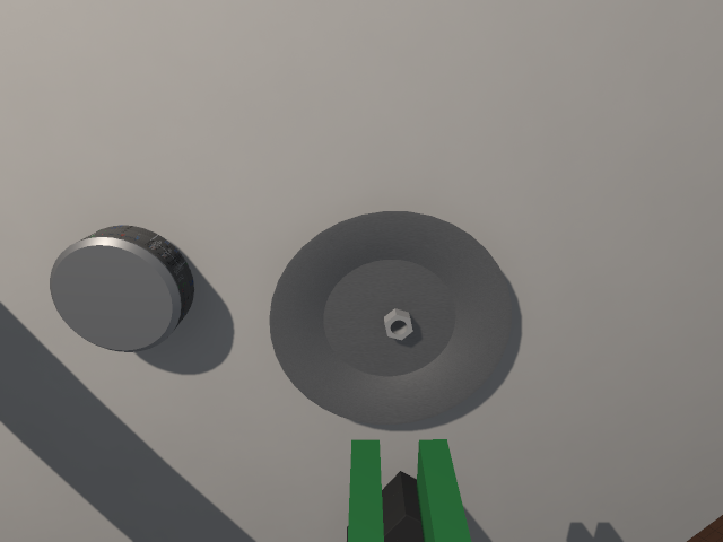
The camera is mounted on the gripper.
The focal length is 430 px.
Relative to the camera, the nut at (400, 331) sits at a depth of 326 millimeters.
From where the picture was taken, the plate at (355, 303) is about 323 millimeters away.
Comparing the can at (122, 288) with pixel (534, 447), the nearer to the camera is the can at (122, 288).
Pixel (31, 417) has a depth from the camera of 363 millimeters.
